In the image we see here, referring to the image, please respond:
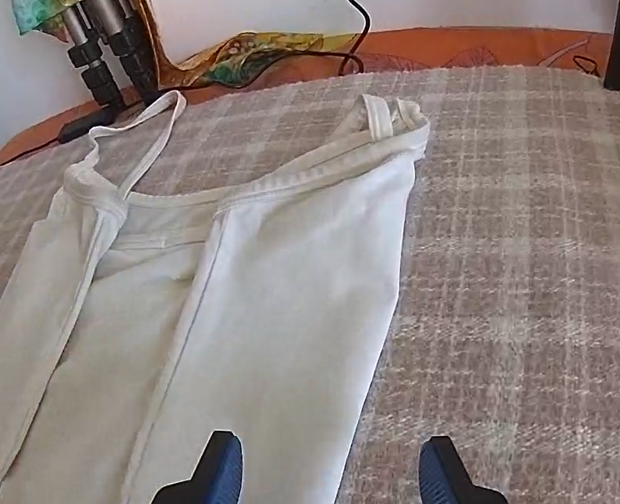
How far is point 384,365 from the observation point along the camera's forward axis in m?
0.16

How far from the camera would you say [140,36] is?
1.140ft

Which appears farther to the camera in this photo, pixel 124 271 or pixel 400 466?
pixel 124 271

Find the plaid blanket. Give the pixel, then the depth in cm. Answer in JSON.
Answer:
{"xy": [593, 316], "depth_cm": 14.8}

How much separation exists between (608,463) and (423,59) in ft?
0.90

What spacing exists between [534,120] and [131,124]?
0.965 feet

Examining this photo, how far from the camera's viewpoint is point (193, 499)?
0.260 ft

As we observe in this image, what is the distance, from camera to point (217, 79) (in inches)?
14.21

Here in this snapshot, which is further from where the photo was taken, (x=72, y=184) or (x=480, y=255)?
(x=72, y=184)

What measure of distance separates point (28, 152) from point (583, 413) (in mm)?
524

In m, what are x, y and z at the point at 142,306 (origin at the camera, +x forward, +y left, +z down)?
(0.210, 0.077, 0.023)

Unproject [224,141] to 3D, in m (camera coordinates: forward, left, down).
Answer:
(0.294, 0.053, -0.070)

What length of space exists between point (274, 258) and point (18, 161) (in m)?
0.40

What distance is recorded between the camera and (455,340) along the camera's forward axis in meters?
0.16

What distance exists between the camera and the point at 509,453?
0.422ft

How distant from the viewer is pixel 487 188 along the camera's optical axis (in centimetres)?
20.5

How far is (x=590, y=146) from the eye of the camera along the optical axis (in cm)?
20.4

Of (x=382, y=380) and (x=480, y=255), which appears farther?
(x=480, y=255)
